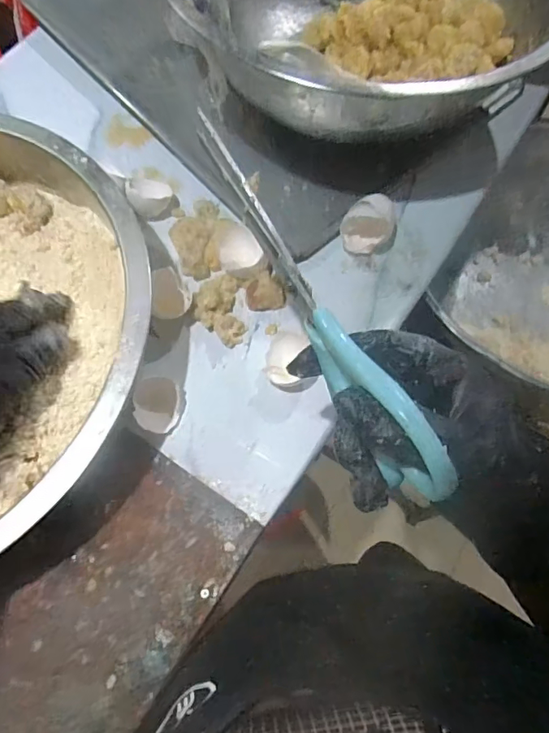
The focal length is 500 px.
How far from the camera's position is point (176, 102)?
49.6 cm

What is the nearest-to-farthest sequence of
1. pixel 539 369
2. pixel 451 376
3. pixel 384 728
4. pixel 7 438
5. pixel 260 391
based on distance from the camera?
pixel 384 728 < pixel 451 376 < pixel 7 438 < pixel 260 391 < pixel 539 369

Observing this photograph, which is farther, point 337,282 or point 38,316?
point 337,282

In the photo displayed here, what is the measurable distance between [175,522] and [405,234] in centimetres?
31.2

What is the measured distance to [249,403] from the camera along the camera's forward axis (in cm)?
39.3

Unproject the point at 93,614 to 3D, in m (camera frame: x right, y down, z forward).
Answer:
(-0.121, 0.167, 0.337)

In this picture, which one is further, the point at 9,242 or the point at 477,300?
the point at 477,300

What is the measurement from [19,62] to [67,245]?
10.50 inches

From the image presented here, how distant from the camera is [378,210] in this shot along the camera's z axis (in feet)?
1.352

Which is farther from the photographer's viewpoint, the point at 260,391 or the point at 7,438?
the point at 260,391

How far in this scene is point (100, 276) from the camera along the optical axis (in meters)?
0.402

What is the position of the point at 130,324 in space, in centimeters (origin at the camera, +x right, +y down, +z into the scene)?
(-9.6, -2.8, 33.6)

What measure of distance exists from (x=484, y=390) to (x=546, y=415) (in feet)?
1.148

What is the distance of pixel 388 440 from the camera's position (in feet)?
0.701

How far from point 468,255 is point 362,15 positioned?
28.0 centimetres

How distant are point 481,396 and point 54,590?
12.04 inches

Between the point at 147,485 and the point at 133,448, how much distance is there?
30 mm

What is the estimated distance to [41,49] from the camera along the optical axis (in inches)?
21.40

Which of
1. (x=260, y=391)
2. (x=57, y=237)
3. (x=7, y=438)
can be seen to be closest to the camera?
(x=7, y=438)

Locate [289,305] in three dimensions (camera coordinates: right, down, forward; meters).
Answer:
(0.013, -0.052, 0.425)

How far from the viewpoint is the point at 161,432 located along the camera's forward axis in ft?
1.236

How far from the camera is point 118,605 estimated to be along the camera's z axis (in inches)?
13.39

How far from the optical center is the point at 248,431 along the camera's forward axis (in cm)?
38.5
